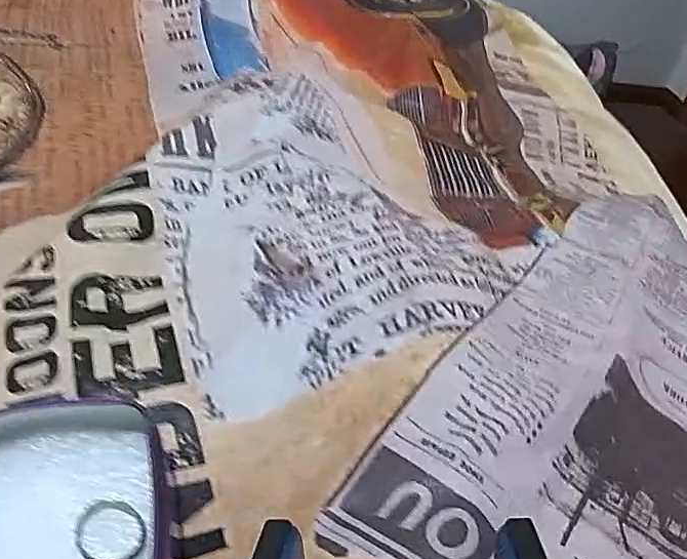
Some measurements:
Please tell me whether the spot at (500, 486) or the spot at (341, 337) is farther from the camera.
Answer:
spot at (341, 337)
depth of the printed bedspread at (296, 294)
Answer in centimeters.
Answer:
25.9
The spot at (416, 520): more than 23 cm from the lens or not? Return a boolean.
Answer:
False
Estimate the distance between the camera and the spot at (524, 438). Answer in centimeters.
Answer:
20.0
